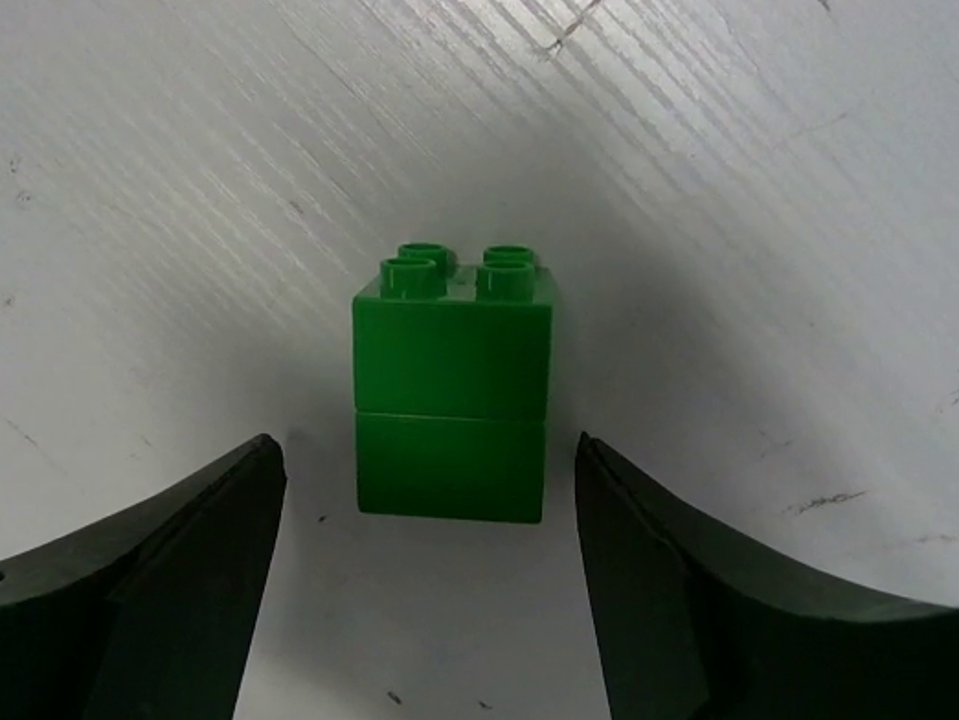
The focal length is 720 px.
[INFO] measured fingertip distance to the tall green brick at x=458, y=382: 37mm
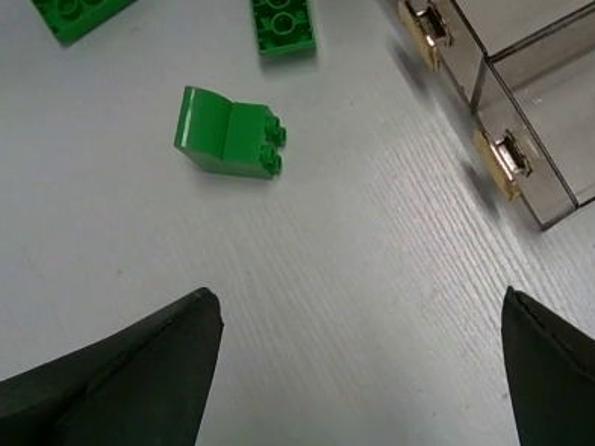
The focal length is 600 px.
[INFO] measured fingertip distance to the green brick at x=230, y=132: 184mm
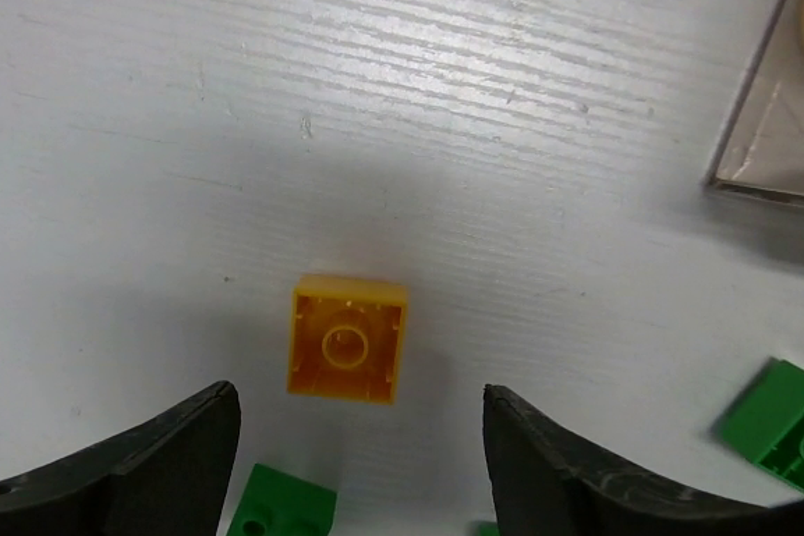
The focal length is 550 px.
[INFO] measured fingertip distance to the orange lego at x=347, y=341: 19mm
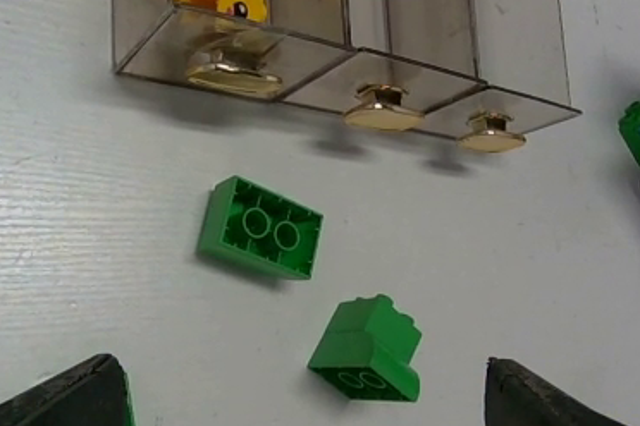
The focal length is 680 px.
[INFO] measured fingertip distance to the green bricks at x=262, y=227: 155mm
